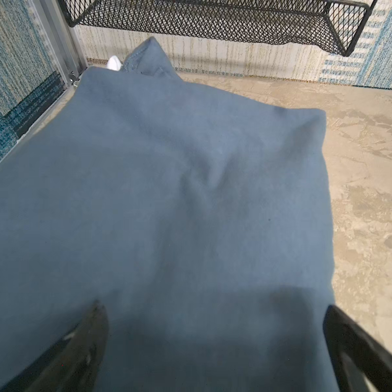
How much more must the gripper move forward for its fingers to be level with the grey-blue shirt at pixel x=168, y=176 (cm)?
7.3 cm
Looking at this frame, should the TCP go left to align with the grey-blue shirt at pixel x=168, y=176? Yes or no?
Yes
